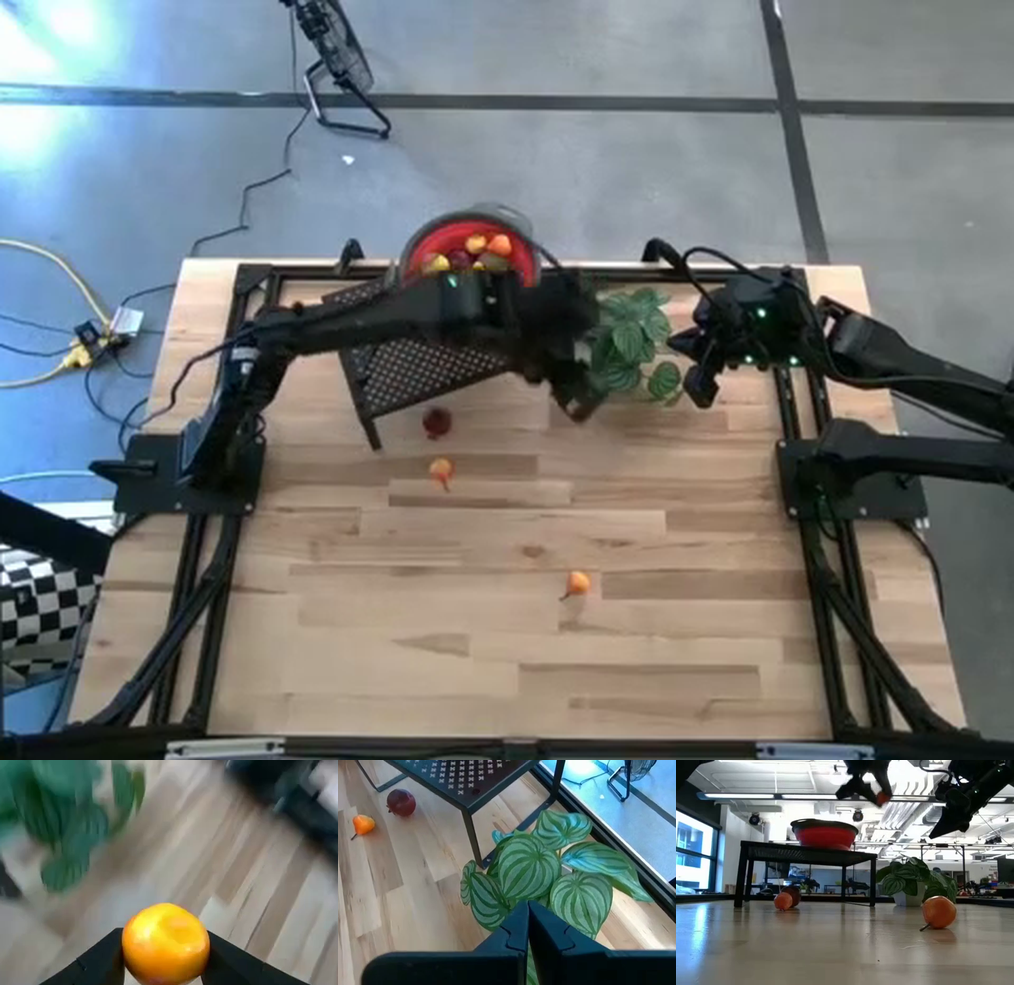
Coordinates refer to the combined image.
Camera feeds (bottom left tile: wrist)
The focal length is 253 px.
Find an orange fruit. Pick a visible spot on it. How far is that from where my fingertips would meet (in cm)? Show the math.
Where the fingertips would meet: pixel (162, 945), depth: about 11.0 cm
Orange fruit: pixel (165, 946), depth: about 8.5 cm
Ahead = object depth - fingertip depth = 8.5 - 11.0 = -2.5 cm
Right of the fingertips: about -0.1 cm
Down from the fingertips: about -0.4 cm
Total distance = sqrt(ahead^2 + right^2 + down^2) = sqrt((-2.5)^2 + (-0.1)^2 + (-0.4)^2) = 2.5 cm
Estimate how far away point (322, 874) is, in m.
0.451
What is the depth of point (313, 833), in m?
0.438
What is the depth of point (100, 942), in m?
0.092
